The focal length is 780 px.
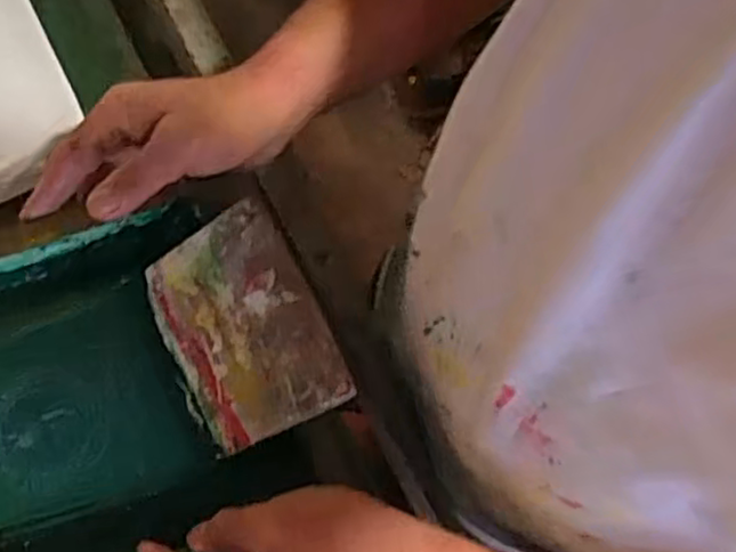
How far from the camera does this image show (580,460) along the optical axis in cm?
37.4

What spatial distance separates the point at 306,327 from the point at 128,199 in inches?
4.85

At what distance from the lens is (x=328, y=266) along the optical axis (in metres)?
0.560

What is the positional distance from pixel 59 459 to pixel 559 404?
11.15 inches

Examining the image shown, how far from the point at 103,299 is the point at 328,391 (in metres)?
0.162

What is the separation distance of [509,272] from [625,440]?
0.089 meters

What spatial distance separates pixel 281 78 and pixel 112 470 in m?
0.254

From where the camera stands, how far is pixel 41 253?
44.6 centimetres

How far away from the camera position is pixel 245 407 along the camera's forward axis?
43.6 cm

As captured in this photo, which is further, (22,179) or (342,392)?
(22,179)

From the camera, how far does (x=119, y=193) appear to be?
16.72 inches

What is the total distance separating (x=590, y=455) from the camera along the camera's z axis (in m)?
0.370

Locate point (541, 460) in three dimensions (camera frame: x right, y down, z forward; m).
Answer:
(0.081, 0.090, 0.389)

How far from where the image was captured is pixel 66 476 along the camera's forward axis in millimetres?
438

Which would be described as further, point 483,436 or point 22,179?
point 22,179

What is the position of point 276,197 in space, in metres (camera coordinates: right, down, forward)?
(-0.068, -0.056, 0.567)

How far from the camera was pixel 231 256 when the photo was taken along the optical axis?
17.47 inches

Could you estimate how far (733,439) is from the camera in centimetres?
30.9

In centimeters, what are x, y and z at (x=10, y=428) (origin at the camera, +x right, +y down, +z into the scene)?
(-21.5, 9.1, 43.8)

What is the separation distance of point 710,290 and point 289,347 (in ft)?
0.687
